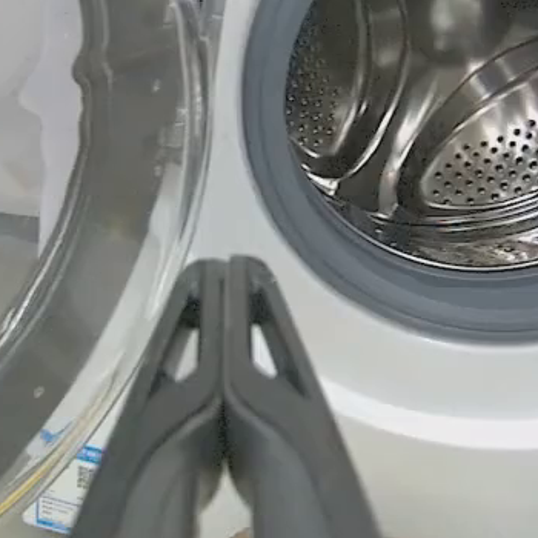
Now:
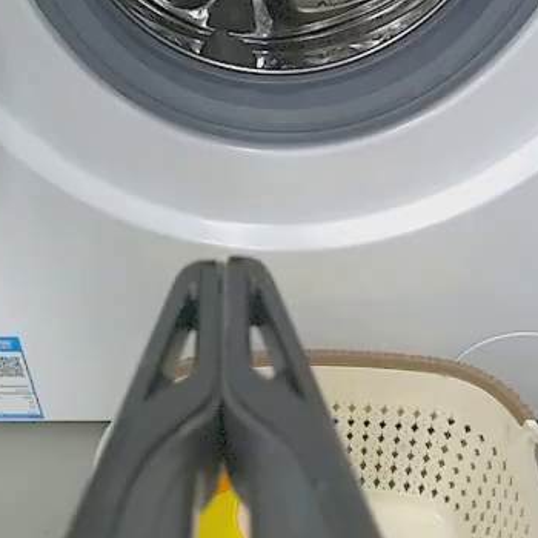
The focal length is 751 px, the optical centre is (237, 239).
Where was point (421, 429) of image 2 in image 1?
out of view
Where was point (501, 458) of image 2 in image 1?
out of view
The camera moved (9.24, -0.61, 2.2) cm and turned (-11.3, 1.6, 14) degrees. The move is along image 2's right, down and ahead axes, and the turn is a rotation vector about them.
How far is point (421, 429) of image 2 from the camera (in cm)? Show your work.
Same point in image 1: out of view, so can't triangulate
Depth ≈ 59.9 cm
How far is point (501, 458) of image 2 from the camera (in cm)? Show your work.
Same point in image 1: out of view, so can't triangulate
Depth ≈ 54.8 cm
